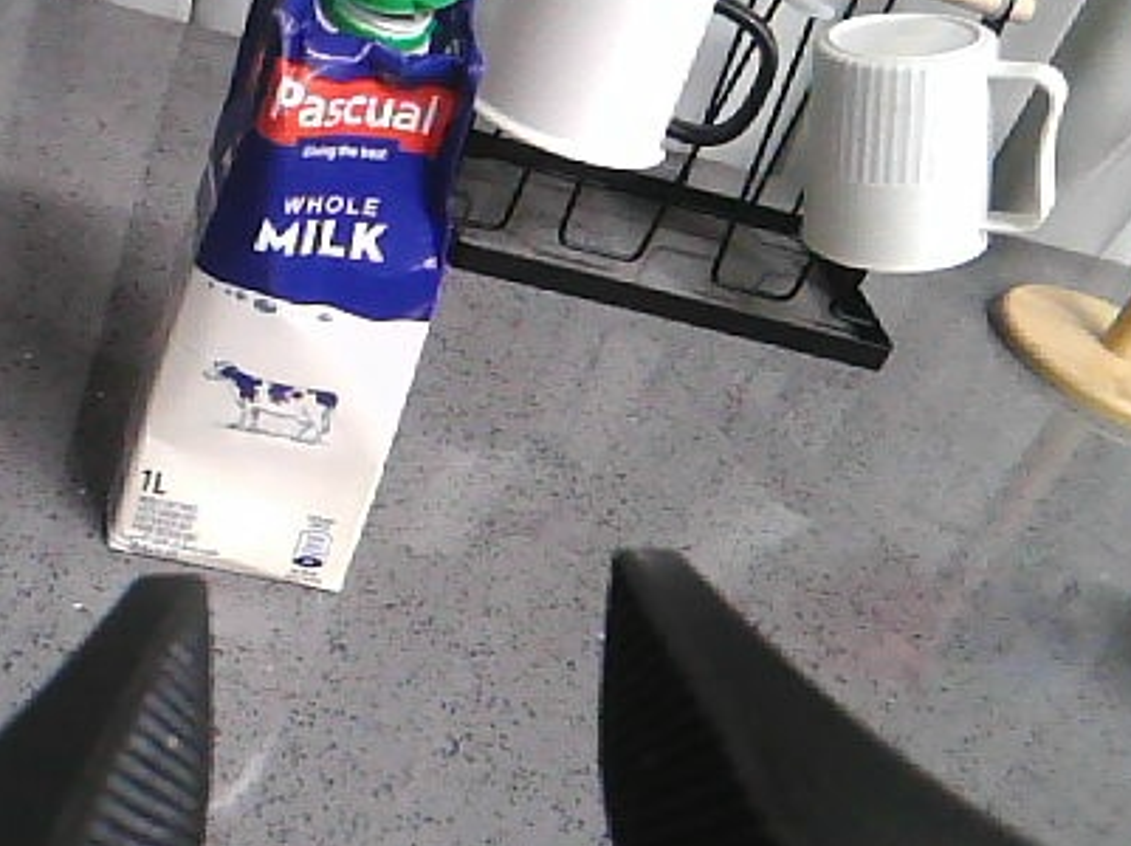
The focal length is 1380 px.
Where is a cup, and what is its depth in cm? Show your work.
Pixel: (892, 150)
Edges: (915, 272), (944, 14)
Size in pixels = √((944 − 915)² + (272 − 14)²) = 260 px
Real size ≈ 11.5 cm
Depth = focal length × real size ÷ size in pixels = 1380 × 11.5 ÷ 260 = 61.0 cm
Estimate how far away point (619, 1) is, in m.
0.556
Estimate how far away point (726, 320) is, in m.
0.664
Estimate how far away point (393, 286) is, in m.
0.373
